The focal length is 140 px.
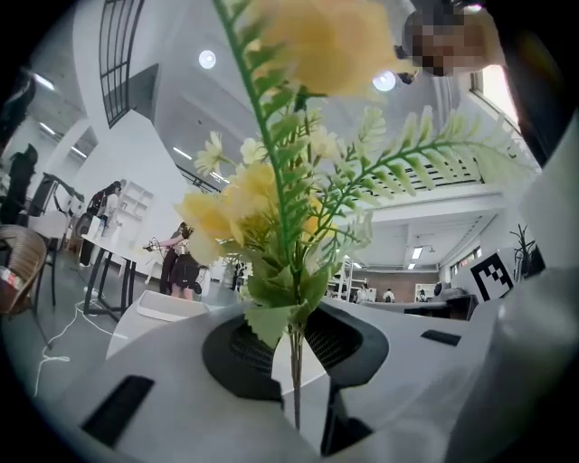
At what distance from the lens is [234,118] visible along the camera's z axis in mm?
3671

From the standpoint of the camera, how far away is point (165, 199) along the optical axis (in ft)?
7.849

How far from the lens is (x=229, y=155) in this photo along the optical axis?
506.6 centimetres

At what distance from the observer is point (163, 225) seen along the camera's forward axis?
7.819 feet

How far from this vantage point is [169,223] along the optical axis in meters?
2.527

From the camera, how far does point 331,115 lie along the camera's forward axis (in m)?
3.326

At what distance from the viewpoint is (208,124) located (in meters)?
3.694

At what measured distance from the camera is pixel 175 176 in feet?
8.519

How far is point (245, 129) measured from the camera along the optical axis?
4086mm
